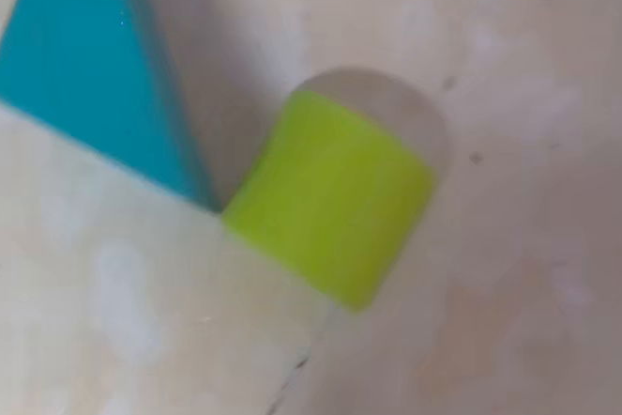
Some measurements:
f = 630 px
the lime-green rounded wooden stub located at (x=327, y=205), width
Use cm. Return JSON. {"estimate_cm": 3.2}
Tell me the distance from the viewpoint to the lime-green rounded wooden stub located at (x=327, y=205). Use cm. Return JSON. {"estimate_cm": 11.8}
